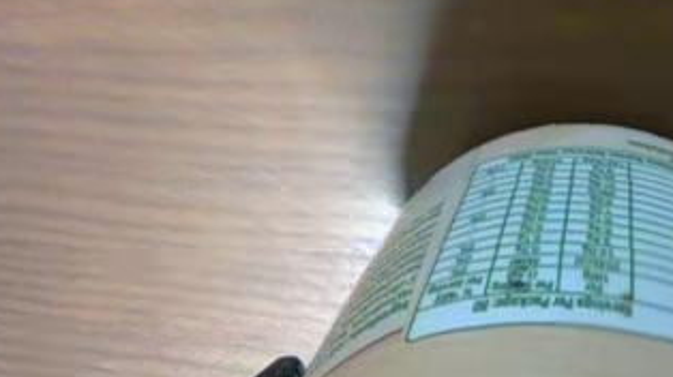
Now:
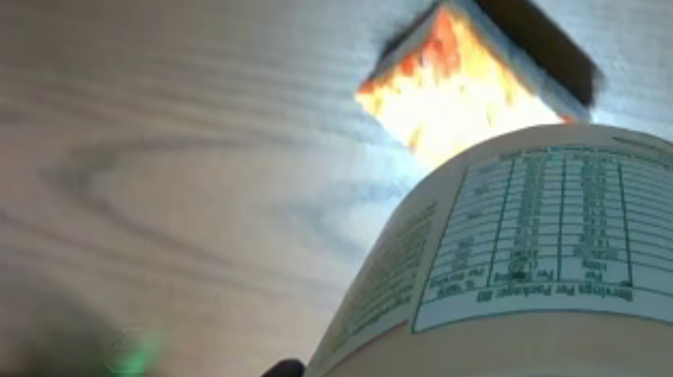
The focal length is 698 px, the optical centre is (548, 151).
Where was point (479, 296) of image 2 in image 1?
moved
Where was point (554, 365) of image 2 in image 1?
moved
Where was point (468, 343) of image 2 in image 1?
moved
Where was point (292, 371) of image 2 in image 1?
on the gripper
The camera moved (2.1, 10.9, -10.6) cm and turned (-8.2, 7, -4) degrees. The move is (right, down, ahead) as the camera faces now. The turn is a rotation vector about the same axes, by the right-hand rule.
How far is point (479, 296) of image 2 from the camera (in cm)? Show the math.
Match in image 1: it moved, so can't triangulate
Depth by eye ≈ 7.2 cm
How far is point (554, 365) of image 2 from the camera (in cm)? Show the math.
Match in image 1: it moved, so can't triangulate
Depth by eye ≈ 6.2 cm
